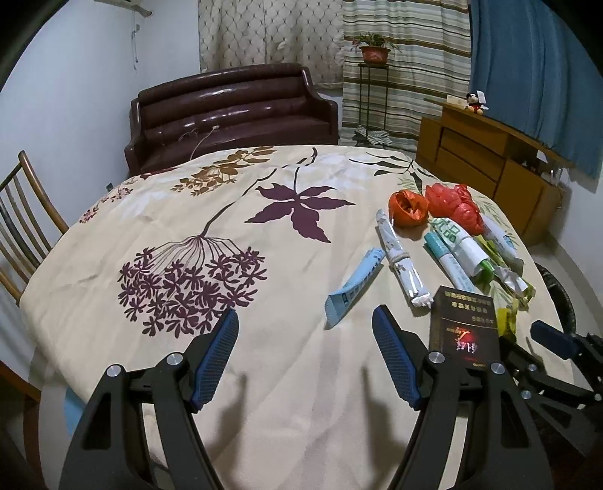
closer one (the dark box seen at 465,328, the floral-cloth table seen at 181,210):
the dark box
the tied white wrapper seen at 399,259 depth:
20 centimetres
the wooden cabinet seen at 490,161 or the plant stand seen at 374,65 farther away:
the plant stand
